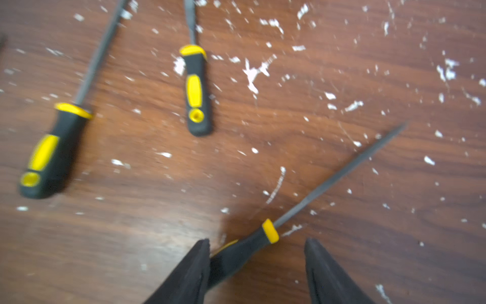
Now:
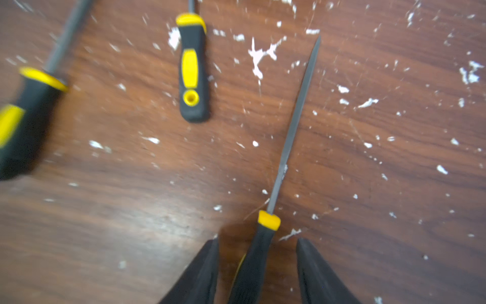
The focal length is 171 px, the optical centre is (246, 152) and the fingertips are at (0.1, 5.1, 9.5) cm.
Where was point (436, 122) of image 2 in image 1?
[419, 118]
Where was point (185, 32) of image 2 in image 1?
[189, 60]
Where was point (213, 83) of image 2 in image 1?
[214, 101]
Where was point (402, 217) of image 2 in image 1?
[395, 207]
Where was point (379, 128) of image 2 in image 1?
[366, 127]
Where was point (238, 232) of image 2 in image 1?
[243, 231]
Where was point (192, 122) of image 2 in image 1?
[198, 136]
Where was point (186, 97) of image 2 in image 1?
[192, 115]
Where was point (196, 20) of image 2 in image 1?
[197, 50]
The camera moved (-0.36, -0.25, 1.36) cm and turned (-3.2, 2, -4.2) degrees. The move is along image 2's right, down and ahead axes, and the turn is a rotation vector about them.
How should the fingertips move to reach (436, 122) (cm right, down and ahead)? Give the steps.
Same point in image 1: (419, 118)
Lens distortion: small
Without the rotation = (419, 118) rotated by (3.2, -2, 4.2) degrees = (411, 122)
Disparity in x = 411 - 436 = -25 px
Pixels from centre = 411 - 246 = 165 px
Depth = (focal length · move right - pixels from centre · move ahead) / disparity = (171 · (-0.36) - 165 · 1.36) / (-25) = (-61.56 - 224.4) / (-25) = -285.96 / (-25) = 11.4 cm
Right of the camera ≈ 12.7 cm
Down from the camera ≈ -1.8 cm
Offset = (right, down, depth) - fingertips = (12.7, -1.8, 11.4) - (0.1, 5.1, 9.5) = (12.6, -6.9, 1.9) cm
Between the fingers? no
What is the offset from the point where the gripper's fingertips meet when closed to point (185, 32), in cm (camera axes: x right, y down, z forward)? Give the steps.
Same point in image 1: (189, 60)
Lens distortion: small
Without the rotation = (189, 60) rotated by (3.2, -2, 4.2) degrees = (188, 42)
Disparity in y = 42 - 32 = 10 px
Pixels from centre = 42 - 152 = -110 px
Depth = (focal length · move down - pixels from centre · move ahead) / disparity = (171 · (-0.25) - (-110) · 1.36) / 10 = (-42.75 - (-149.6)) / 10 = 106.85 / 10 = 10.7 cm
Right of the camera ≈ -3.8 cm
Down from the camera ≈ -7.0 cm
Offset = (right, down, depth) - fingertips = (-3.8, -7.0, 10.7) - (0.1, 5.1, 9.5) = (-3.9, -12.1, 1.2) cm
Between the fingers? no
